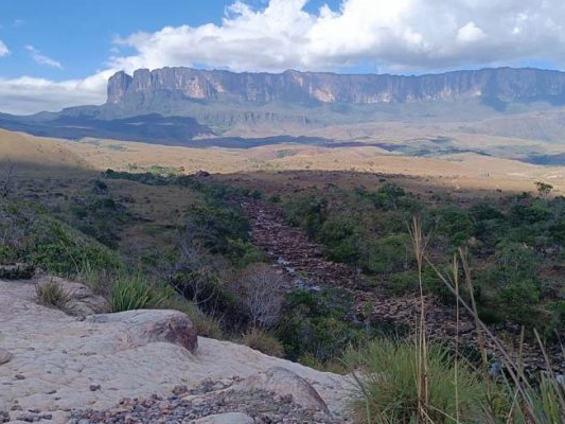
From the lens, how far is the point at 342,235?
30.1m

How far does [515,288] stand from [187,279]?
406 inches

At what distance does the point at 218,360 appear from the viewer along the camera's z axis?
6986 mm

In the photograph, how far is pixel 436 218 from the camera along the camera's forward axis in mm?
31935

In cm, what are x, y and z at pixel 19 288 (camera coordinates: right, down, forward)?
(-375, 110, 884)

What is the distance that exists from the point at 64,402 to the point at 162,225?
1119 inches

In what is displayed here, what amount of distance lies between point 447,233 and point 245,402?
26.2m

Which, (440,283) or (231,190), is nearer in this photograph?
(440,283)

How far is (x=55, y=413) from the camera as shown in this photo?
16.1 ft

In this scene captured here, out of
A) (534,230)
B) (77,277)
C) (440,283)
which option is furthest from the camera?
(534,230)

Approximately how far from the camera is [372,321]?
1745 cm

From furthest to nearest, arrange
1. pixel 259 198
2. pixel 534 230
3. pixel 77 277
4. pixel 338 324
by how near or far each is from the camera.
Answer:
pixel 259 198 → pixel 534 230 → pixel 338 324 → pixel 77 277

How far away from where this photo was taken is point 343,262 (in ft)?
86.5

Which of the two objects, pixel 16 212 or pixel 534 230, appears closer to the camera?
pixel 16 212

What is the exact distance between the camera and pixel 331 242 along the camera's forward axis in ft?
99.6

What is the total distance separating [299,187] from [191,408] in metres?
55.5

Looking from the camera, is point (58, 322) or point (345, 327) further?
point (345, 327)

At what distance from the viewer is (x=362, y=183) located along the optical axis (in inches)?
2451

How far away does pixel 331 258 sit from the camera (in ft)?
89.2

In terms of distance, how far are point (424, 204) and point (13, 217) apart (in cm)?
3179

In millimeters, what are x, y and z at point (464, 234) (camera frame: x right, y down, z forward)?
(8821, 1104, 28378)

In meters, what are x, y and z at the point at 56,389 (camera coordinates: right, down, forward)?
(-1.98, 1.56, 5.39)

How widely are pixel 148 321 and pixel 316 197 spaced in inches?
1498
